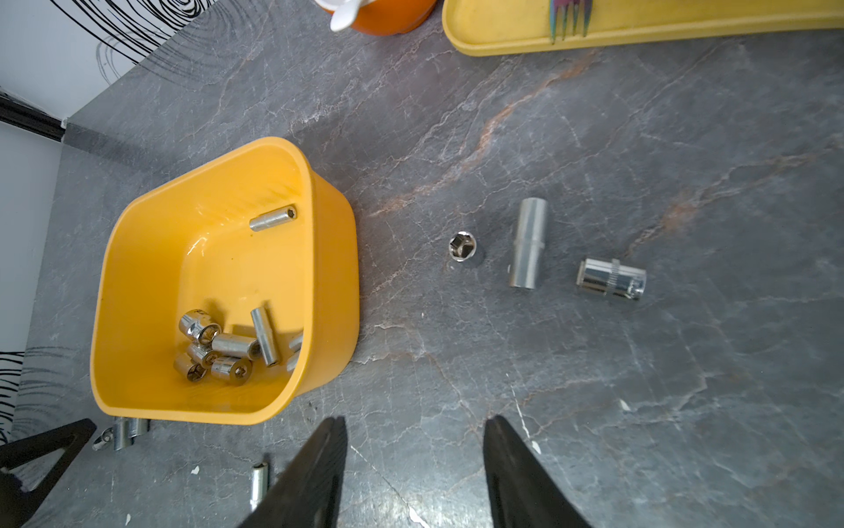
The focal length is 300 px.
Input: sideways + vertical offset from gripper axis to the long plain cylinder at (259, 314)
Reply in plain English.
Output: It's 13.0 centimetres to the left and 5.8 centimetres down.
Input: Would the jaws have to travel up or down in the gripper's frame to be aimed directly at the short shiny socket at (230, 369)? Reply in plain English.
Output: In gripper coordinates, the vertical direction toward the short shiny socket at (230, 369) is down.
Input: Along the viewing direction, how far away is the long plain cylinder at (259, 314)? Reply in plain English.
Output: Close to 24.7 centimetres.
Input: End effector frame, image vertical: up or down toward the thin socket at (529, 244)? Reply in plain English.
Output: Up, in the image.
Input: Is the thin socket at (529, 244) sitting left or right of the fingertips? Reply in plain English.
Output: My answer: right.
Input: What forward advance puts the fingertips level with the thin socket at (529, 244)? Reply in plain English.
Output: I'd say 8.9 centimetres.
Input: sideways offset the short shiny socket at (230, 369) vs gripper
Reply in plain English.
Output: Probably 15.0 centimetres to the left.
